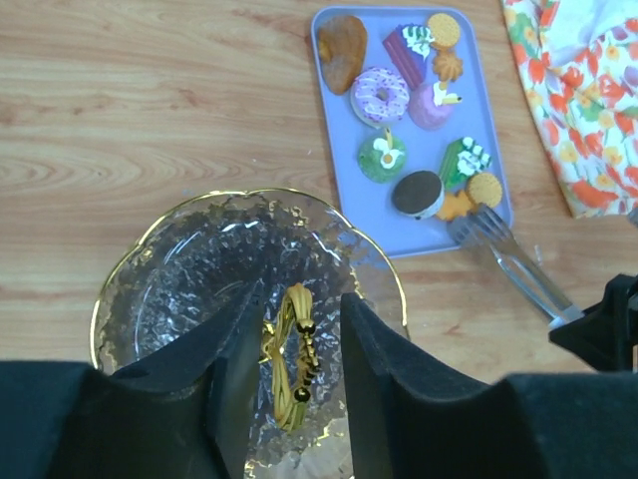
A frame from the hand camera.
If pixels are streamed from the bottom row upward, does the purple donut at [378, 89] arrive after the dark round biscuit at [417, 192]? Yes.
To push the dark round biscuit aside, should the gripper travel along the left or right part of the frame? Right.
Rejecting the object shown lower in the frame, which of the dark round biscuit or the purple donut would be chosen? The purple donut.
